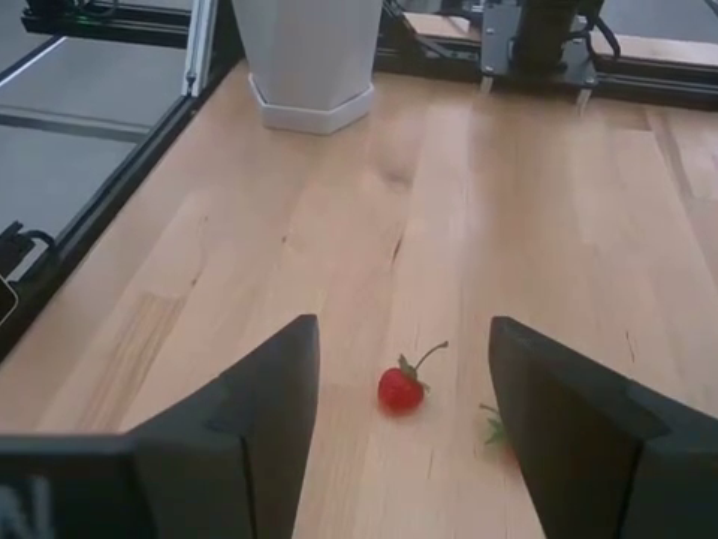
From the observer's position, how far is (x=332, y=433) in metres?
0.28

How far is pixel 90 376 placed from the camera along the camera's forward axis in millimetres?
295

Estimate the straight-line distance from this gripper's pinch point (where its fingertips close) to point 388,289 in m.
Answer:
0.24

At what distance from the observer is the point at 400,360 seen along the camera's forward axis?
0.29 m

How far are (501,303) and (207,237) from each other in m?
0.23

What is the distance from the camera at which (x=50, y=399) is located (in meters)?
0.28

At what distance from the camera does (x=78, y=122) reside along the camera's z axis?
196.0 centimetres

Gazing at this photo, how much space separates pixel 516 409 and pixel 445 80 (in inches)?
21.18

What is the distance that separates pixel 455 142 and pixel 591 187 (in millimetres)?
132

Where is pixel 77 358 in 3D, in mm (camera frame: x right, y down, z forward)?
(-178, 56, 304)

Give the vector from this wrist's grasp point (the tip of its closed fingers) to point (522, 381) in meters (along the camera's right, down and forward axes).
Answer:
(0.021, 0.002, -0.021)

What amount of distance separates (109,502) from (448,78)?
23.30 inches

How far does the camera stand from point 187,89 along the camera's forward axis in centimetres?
52.0

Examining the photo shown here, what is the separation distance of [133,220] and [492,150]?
1.092 ft

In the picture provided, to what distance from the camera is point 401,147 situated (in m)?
0.47

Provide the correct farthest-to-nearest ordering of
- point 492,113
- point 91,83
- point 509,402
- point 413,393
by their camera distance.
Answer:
1. point 91,83
2. point 492,113
3. point 413,393
4. point 509,402

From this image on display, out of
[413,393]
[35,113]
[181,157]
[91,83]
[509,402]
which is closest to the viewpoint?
[509,402]

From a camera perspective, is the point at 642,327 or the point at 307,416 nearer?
the point at 307,416

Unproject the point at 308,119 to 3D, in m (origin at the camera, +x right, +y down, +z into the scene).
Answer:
(-0.049, -0.145, 0.468)

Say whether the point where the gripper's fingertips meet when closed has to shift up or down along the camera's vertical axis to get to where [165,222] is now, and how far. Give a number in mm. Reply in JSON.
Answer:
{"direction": "up", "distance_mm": 56}

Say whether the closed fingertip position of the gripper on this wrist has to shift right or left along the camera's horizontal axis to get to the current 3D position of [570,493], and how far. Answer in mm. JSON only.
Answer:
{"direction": "right", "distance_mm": 23}

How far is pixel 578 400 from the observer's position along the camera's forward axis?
0.07 m

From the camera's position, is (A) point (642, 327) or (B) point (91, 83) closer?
(A) point (642, 327)

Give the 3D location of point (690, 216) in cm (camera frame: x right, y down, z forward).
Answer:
(28.5, -4.6, 41.8)

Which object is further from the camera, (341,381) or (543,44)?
(543,44)

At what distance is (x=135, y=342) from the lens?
1.029 feet

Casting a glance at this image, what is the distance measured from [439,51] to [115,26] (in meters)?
0.40
